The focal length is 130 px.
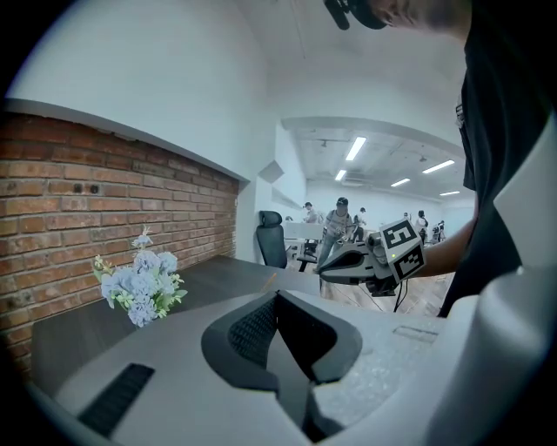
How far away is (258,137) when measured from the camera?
1122mm

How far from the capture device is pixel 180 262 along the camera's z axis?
0.681m

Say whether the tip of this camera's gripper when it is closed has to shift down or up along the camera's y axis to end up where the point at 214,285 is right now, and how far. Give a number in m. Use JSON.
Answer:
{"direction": "down", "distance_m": 0.265}

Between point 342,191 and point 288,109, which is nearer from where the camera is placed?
point 288,109

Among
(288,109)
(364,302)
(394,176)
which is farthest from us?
(394,176)

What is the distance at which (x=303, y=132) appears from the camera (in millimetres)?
2839

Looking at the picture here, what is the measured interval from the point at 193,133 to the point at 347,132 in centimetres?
338.9

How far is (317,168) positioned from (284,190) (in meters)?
3.357

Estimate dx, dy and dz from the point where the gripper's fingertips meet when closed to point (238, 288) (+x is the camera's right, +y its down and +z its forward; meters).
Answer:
(-0.206, 0.275, 0.491)

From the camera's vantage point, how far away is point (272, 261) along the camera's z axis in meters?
1.248

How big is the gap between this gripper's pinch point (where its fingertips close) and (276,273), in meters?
0.743

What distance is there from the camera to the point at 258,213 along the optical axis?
1.266 metres

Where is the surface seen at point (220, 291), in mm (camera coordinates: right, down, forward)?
(-272, 327, 557)

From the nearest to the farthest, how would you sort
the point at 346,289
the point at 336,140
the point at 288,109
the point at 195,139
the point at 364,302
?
the point at 195,139 → the point at 288,109 → the point at 364,302 → the point at 346,289 → the point at 336,140

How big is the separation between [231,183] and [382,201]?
5817mm

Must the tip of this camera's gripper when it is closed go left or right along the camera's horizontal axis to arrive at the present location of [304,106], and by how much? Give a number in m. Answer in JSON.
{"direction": "right", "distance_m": 0.270}

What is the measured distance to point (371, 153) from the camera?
10.881 feet

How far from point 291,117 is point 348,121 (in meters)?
0.600

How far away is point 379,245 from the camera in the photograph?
0.211 m

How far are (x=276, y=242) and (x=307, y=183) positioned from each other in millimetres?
4623

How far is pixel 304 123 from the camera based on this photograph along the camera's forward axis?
122.5cm

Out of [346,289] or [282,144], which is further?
[346,289]

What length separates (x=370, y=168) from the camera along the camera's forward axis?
171.75 inches

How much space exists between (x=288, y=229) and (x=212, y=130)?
5.142ft

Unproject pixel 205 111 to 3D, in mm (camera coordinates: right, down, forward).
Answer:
(-408, -630, 560)

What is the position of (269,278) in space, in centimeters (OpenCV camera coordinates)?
(-5.0, 32.8, 74.0)

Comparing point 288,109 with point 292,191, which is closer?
point 288,109
